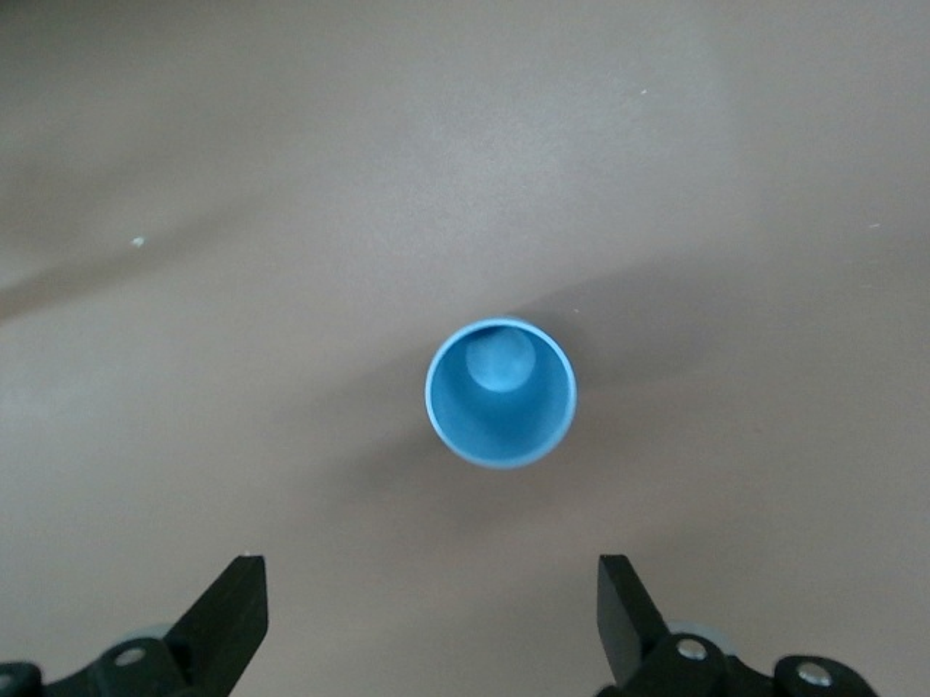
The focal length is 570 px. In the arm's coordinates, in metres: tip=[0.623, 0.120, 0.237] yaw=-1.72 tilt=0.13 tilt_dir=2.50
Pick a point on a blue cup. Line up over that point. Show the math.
Blue cup: pixel (502, 391)
Spot straight below the gripper: (476, 373)
Error right in the image: about 0.018 m
Error up in the image: about -0.012 m
Image right, in the arm's axes = (cos(yaw), sin(yaw)) = (cos(-1.72), sin(-1.72)) = (-0.149, -0.989)
Image up, in the arm's axes = (-sin(yaw), cos(yaw)) = (0.989, -0.149)
Move = error right * image right + error up * image up = 0.018 * (-0.149, -0.989) + (-0.012) * (0.989, -0.149) = (-0.015, -0.016) m
Target = tip + move = (0.623, 0.120) + (-0.015, -0.016) = (0.608, 0.104) m
Length of the move = sqrt((-0.015)^2 + (-0.016)^2) = 0.022 m
Lined up before the move (within 0.02 m)? 0.022 >= 0.02, so no
